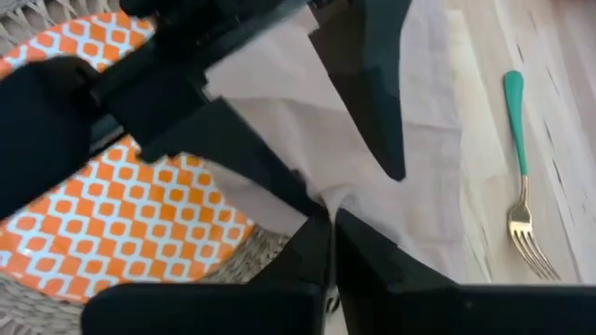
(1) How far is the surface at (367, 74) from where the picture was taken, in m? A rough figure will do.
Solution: 0.10
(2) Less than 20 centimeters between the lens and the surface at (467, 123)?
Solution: No.
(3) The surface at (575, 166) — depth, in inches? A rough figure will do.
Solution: 12
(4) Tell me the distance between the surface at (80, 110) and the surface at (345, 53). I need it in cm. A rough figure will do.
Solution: 9
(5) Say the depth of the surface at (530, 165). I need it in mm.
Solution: 294
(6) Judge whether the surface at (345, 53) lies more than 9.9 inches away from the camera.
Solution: No.
